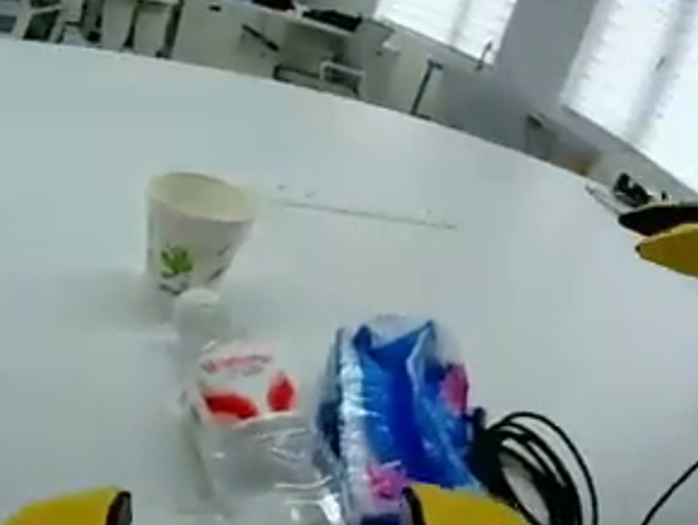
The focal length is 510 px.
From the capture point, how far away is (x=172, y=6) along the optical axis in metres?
2.538

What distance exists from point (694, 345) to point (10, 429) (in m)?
0.973

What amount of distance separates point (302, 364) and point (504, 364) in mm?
208

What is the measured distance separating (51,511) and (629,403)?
0.561 meters

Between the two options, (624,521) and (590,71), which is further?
(590,71)

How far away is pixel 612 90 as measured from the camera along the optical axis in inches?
103.14

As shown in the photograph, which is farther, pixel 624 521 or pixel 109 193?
pixel 109 193

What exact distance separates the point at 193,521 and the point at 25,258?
0.232 m

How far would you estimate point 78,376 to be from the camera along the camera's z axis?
0.852ft

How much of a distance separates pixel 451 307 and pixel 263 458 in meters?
0.320

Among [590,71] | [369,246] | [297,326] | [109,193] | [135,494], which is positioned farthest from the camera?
[590,71]

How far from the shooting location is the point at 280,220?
52.3 cm

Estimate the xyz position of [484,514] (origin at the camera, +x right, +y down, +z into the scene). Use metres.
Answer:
(0.028, 0.047, 0.087)

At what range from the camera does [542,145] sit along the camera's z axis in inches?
93.55

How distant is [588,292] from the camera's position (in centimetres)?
71.9

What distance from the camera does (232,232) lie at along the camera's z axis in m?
0.321

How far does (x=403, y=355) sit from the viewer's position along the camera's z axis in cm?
32.0

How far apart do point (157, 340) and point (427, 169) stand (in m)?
0.681

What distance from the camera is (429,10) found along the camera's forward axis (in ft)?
13.247

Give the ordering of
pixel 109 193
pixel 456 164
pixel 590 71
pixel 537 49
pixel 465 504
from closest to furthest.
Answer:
pixel 465 504 < pixel 109 193 < pixel 456 164 < pixel 590 71 < pixel 537 49

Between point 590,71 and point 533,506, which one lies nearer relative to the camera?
point 533,506

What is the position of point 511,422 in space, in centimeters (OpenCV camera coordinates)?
(12.1, 11.4, 34.5)

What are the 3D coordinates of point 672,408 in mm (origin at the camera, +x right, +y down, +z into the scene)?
(413, 175, 524)
